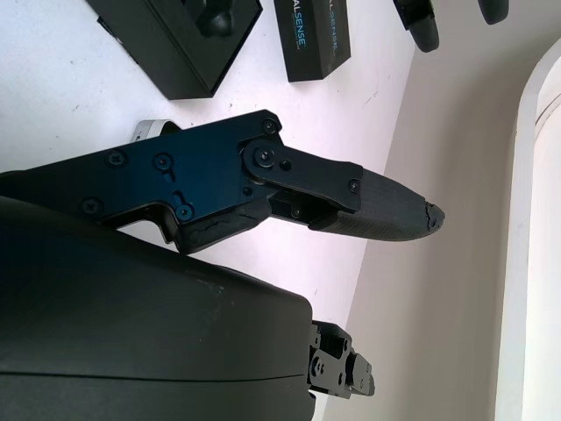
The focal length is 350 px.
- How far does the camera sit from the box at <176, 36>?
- 17.6 centimetres
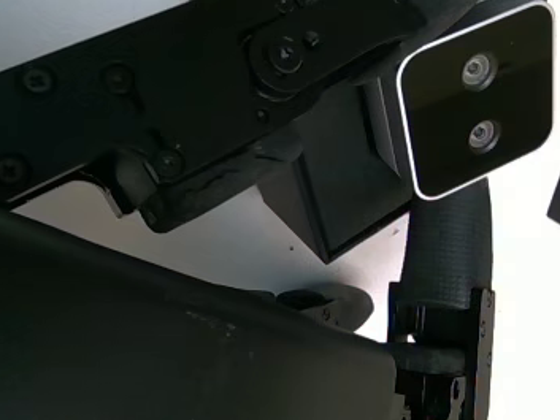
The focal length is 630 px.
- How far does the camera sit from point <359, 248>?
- 23.5 centimetres
